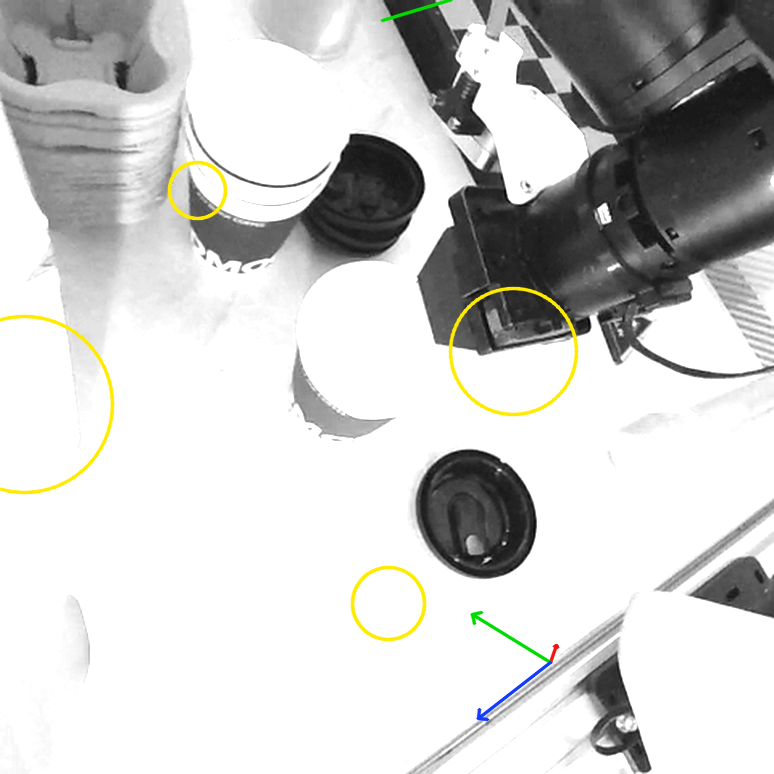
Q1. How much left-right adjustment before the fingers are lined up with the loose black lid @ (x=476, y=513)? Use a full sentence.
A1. With respect to the gripper tips, the lateral displacement of the loose black lid @ (x=476, y=513) is 3.6 inches right.

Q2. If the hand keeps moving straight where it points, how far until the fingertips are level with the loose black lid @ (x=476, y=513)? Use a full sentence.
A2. Looking down the gripper's axis, the fingertips are behind the loose black lid @ (x=476, y=513) by 11.9 inches.

